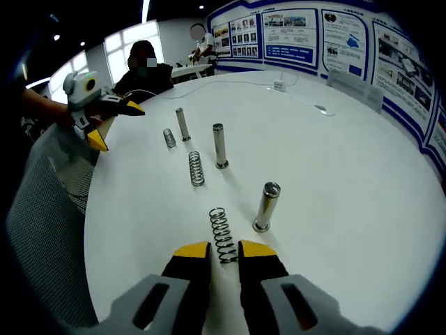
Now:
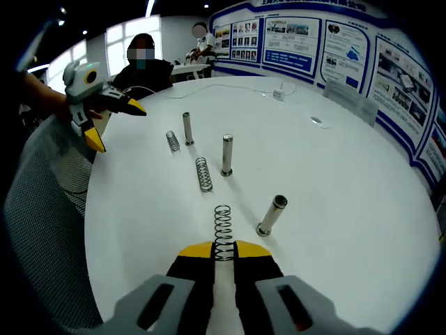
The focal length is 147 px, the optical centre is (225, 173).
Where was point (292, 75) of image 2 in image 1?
[295, 67]
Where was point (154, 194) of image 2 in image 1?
[149, 191]
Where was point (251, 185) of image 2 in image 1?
[248, 177]
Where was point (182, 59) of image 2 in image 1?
[183, 61]
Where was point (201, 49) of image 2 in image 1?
[202, 50]
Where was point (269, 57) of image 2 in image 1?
[270, 52]
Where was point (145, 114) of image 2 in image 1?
[143, 113]
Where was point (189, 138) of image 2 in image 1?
[185, 134]
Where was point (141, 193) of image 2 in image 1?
[138, 191]
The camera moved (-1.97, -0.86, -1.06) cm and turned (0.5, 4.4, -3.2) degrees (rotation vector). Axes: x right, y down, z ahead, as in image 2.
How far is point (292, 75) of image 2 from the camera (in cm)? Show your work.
Same point in image 1: (295, 67)
Lens distortion: too large to triangulate
Depth ≈ 185.6 cm
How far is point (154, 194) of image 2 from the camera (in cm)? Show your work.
Same point in image 1: (149, 191)
Lens distortion: too large to triangulate
Depth ≈ 17.6 cm
